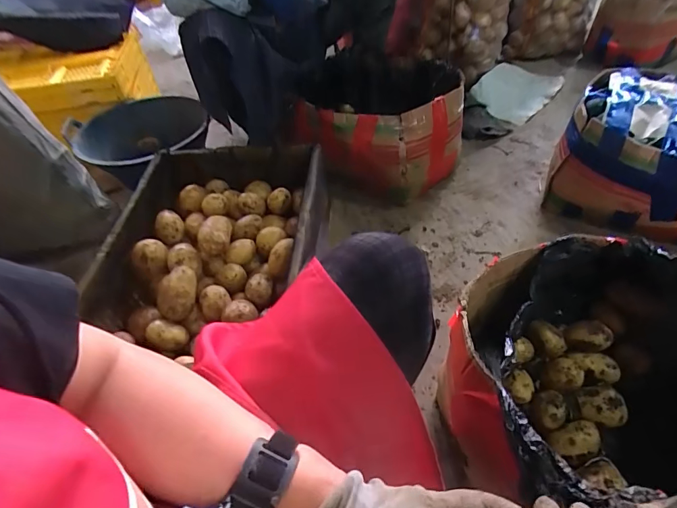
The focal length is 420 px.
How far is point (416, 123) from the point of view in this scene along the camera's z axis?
1.066 m

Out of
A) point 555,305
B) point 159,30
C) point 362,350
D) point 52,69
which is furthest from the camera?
point 159,30

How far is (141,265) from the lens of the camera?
900mm

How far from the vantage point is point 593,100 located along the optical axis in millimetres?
988

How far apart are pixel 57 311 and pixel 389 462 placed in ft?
1.011

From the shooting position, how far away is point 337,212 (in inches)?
49.18

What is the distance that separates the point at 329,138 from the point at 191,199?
1.308 feet

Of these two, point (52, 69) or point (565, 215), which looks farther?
point (52, 69)

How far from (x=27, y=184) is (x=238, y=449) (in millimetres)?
931

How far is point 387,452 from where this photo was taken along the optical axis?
0.404 m

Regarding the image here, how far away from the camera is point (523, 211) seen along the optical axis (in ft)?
3.776

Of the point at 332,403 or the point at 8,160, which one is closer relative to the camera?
the point at 332,403

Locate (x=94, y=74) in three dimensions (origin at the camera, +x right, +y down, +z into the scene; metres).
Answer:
(-0.822, -0.609, 1.497)

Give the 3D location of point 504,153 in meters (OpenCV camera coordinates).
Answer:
(0.561, -0.340, 1.358)

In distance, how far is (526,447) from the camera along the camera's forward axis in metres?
0.461

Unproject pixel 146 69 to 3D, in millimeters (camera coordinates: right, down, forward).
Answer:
(-778, -753, 1784)

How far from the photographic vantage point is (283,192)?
3.307 feet

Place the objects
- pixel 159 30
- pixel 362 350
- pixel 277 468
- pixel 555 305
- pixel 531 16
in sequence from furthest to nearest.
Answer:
pixel 159 30 → pixel 531 16 → pixel 555 305 → pixel 362 350 → pixel 277 468

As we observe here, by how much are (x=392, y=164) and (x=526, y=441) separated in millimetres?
802

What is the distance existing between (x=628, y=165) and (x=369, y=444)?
0.858 meters

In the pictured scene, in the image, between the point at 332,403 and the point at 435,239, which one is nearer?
the point at 332,403

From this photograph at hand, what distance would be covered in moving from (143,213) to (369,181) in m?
0.577

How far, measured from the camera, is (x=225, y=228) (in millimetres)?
913
